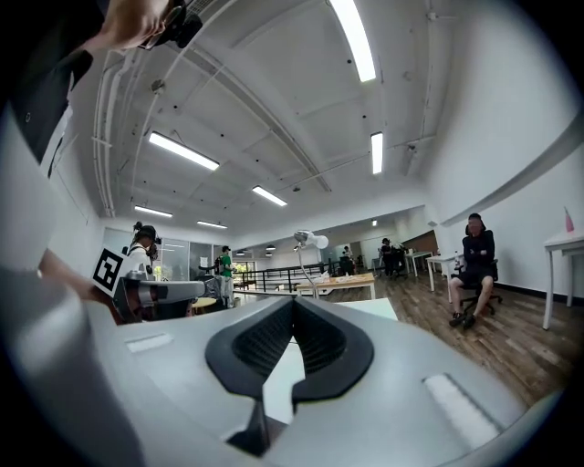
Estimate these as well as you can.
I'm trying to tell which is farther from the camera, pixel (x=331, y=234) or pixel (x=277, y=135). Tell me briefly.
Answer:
Pixel (x=331, y=234) is deeper.
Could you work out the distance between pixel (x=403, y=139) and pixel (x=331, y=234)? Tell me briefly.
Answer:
It comes to 3.98 m.
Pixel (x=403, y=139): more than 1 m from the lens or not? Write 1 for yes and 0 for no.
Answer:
1
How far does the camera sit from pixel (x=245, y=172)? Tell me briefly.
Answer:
3.52 m or so.
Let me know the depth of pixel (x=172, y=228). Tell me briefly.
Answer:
4.40 m, roughly.
